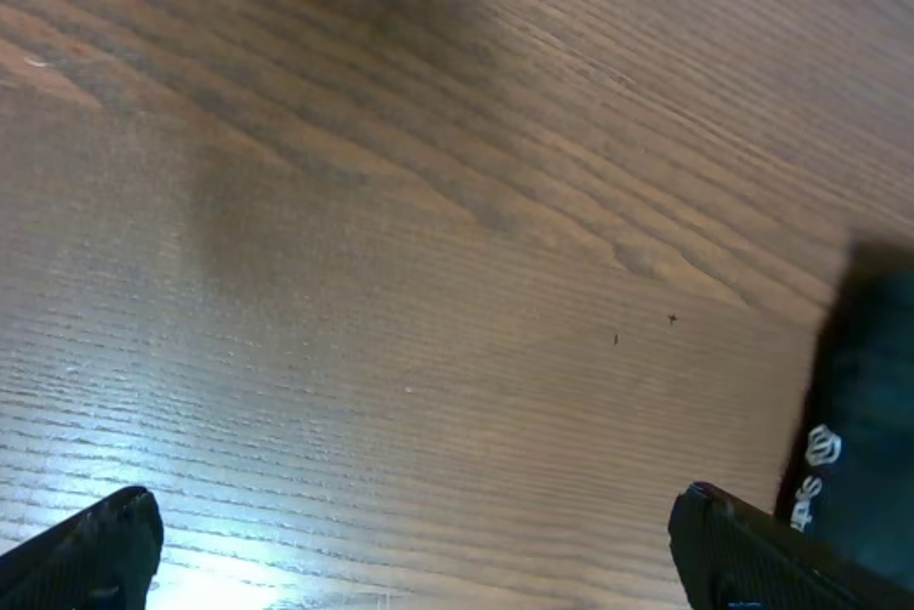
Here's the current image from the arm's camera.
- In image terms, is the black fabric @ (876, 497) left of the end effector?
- No
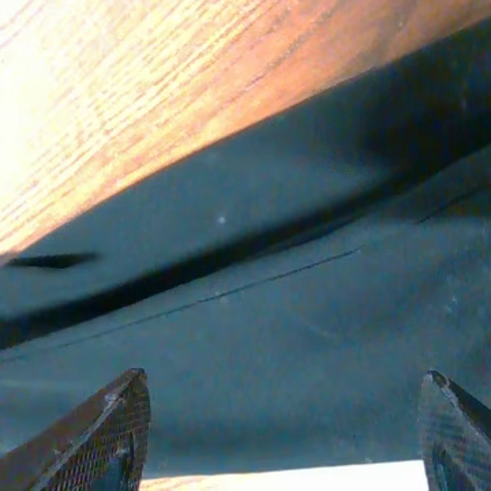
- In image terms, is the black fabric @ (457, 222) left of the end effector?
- No
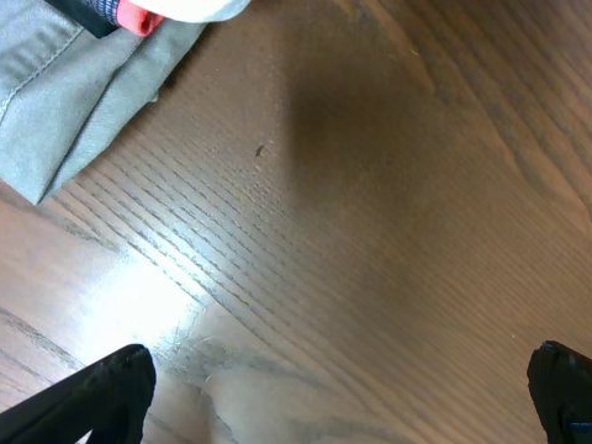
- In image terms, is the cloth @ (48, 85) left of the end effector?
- Yes
